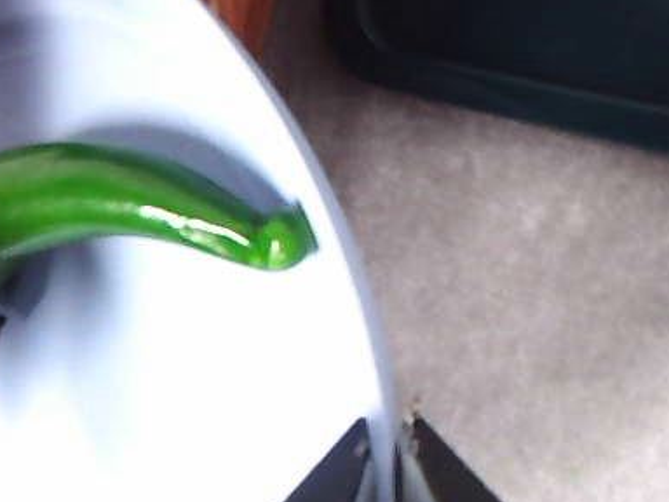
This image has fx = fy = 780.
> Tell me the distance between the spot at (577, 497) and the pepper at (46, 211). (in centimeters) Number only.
15.4
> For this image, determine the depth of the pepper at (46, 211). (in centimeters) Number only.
15.9
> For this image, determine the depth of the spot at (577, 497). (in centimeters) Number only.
21.1
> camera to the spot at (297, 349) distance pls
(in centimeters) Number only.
15.2
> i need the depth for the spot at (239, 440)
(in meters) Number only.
0.167
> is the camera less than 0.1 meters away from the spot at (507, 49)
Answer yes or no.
No
